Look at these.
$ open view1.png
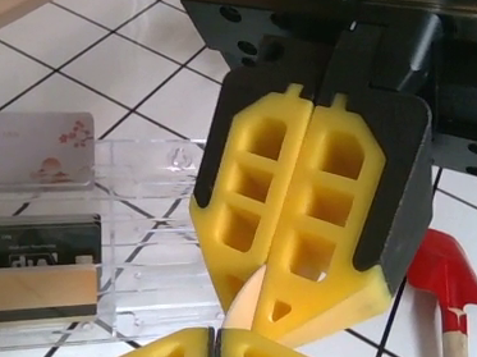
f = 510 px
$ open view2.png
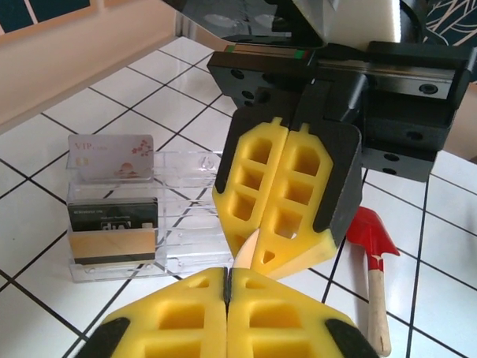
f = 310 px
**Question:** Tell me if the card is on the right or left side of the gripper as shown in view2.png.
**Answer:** left

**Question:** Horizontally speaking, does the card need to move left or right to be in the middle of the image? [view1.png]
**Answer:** right

